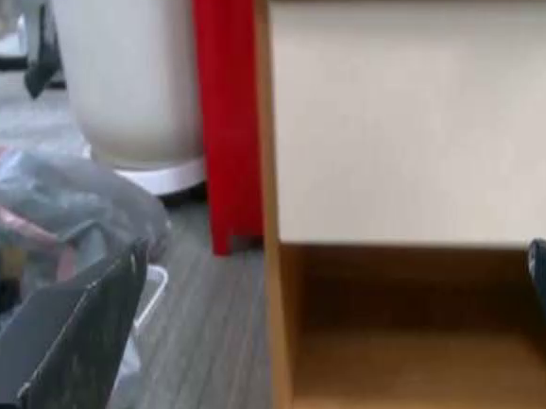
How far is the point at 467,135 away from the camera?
1.118 feet

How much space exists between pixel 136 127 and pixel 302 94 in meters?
0.693

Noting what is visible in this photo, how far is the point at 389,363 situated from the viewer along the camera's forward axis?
581 mm

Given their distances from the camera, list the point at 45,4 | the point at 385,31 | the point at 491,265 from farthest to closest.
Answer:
the point at 45,4 > the point at 491,265 > the point at 385,31

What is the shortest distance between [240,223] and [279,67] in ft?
1.904

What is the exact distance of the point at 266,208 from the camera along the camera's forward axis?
0.386m

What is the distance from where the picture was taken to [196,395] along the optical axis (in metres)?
0.655

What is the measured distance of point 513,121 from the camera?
334mm

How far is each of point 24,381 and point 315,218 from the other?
1.012 feet

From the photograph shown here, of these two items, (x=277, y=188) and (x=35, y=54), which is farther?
(x=35, y=54)

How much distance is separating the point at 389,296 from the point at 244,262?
0.320m

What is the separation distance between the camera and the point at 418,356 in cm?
58.7

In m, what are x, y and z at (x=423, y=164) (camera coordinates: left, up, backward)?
(-0.117, 0.023, -0.352)

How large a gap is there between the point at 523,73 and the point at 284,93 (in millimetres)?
171

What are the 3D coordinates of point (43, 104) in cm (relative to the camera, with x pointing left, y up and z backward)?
(86.5, 28.2, -179.9)

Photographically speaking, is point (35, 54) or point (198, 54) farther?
point (35, 54)

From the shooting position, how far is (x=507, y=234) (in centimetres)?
36.3

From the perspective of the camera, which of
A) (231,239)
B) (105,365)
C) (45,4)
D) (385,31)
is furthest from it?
(45,4)

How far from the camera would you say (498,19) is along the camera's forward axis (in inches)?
12.33

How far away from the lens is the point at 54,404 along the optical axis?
3.29 inches

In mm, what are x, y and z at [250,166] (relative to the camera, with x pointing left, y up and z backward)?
(40, 52, -866)

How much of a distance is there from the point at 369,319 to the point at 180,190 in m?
0.543

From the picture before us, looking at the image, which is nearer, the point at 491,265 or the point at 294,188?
the point at 294,188
